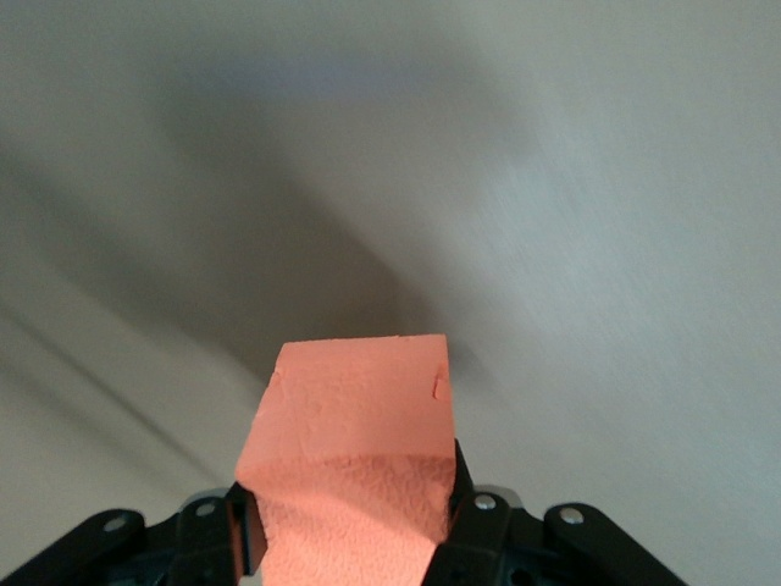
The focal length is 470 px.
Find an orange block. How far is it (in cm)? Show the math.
Position in the image: (345, 464)
Edge pixels: (237, 467), (454, 459)
Apparent size = √((454 − 237)² + (467 − 459)²) = 217 px
Physical size ≈ 5.4 cm
Distance from the camera = focal length × physical size / apparent size = 470 × 5.4 / 217 = 11.7 cm
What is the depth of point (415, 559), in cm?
12.3
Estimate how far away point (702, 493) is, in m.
0.203
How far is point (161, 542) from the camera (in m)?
0.109
